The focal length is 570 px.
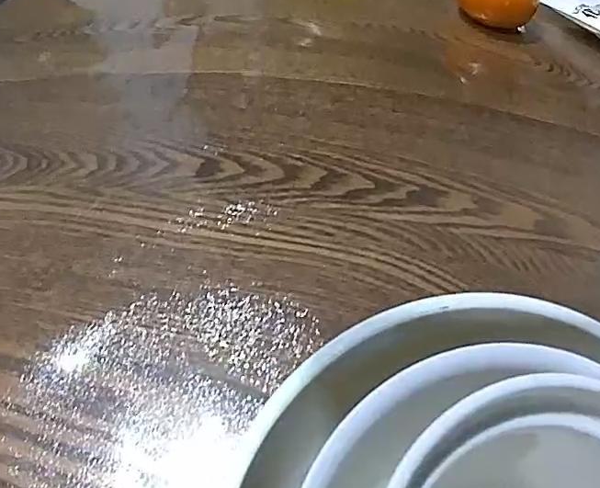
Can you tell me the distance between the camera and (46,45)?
0.376 m

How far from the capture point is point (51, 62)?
358 mm

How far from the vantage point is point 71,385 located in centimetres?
20.2

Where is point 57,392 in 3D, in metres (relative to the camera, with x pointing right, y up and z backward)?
(-0.095, -0.055, -0.200)

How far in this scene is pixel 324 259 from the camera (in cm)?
23.9

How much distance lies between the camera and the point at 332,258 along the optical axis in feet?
0.786

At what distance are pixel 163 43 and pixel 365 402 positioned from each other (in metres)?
0.314

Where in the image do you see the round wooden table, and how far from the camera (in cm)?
[142, 198], 26.4 cm

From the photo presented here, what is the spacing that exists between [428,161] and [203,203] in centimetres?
11.3

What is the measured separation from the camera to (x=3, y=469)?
17.9cm

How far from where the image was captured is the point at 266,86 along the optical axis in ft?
1.050

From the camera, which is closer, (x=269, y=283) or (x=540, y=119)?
(x=269, y=283)

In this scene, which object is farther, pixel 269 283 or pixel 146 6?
pixel 146 6

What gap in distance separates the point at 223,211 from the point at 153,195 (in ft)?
0.121

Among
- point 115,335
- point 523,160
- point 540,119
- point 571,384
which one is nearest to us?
point 571,384

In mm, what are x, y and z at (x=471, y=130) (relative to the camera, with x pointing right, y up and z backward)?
(93, 66, -298)

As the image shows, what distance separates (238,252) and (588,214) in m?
0.175

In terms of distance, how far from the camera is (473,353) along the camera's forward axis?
12.7cm
